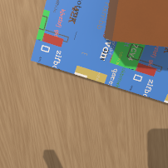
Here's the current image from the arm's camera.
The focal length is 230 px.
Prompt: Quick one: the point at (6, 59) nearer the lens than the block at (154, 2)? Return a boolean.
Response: false

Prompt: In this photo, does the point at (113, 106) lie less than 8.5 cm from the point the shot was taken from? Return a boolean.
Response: false

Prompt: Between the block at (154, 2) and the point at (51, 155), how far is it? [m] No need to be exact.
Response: Straight line: 0.16 m.

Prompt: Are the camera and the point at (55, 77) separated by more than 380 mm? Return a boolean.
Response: false

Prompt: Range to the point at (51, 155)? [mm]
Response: The point at (51, 155) sits about 215 mm away.

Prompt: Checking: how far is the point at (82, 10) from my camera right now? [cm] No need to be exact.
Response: Depth: 17 cm.

